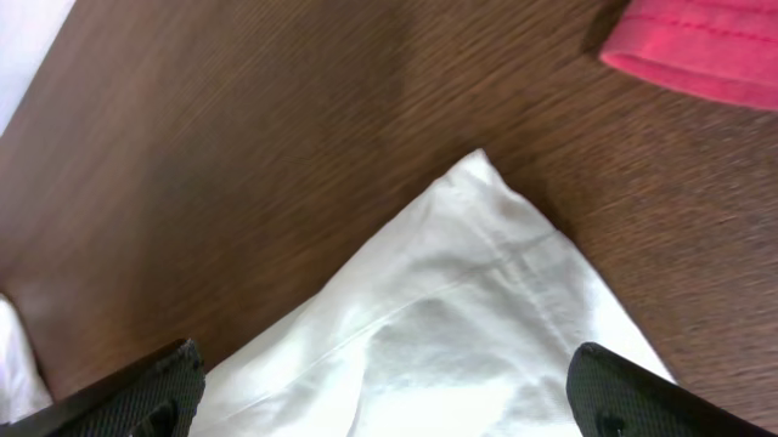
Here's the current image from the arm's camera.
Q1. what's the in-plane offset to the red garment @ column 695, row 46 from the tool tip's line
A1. 7.5cm to the right, then 6.9cm up

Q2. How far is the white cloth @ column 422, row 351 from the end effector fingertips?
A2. 5.7cm

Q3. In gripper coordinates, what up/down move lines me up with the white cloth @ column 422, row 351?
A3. 3.6cm down

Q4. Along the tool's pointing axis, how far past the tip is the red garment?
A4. 3.1cm

